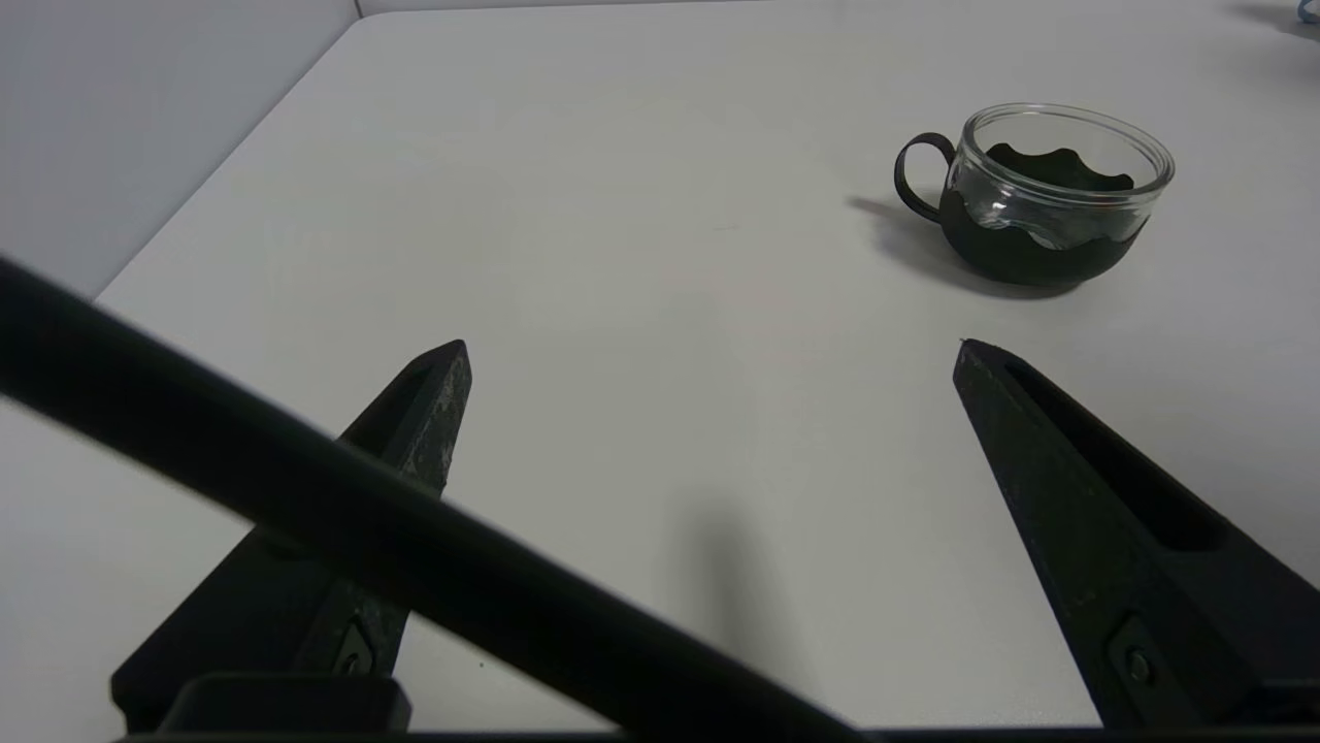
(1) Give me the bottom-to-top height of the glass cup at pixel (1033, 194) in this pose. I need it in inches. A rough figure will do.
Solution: 2
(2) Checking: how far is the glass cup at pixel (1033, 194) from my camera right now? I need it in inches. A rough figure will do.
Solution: 9
